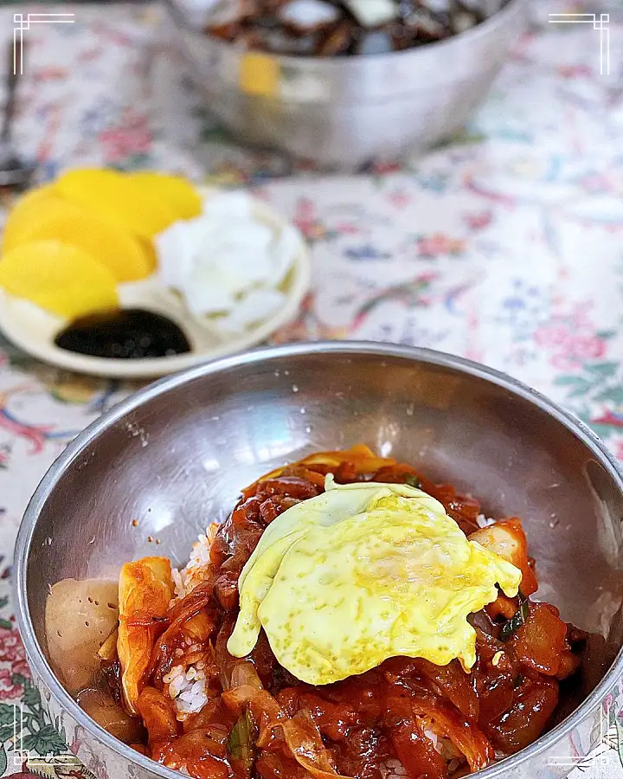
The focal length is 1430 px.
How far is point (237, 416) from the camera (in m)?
0.552
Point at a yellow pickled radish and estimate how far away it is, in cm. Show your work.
Pixel: (117, 200)
Edge pixels: (60, 176), (170, 222)
Size in pixels = sqrt((170 - 60)^2 + (222 - 176)^2) = 119 px
Actual size ≈ 5.8 cm
Depth = focal length * actual size / size in pixels = 1430 * 5.8 / 119 = 69.7 cm
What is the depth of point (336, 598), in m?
0.446
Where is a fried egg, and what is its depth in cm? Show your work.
Pixel: (365, 583)
Edge pixels: (240, 599), (513, 565)
Size in pixels = sqrt((513 - 240)^2 + (599 - 565)^2) = 275 px
Actual size ≈ 8.7 cm
Depth = focal length * actual size / size in pixels = 1430 * 8.7 / 275 = 45.2 cm
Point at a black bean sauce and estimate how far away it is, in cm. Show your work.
Pixel: (124, 336)
Edge pixels: (58, 334), (186, 337)
Size in pixels = sqrt((186 - 58)^2 + (337 - 334)^2) = 128 px
Actual size ≈ 5.9 cm
Depth = focal length * actual size / size in pixels = 1430 * 5.9 / 128 = 65.9 cm
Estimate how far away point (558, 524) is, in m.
0.515
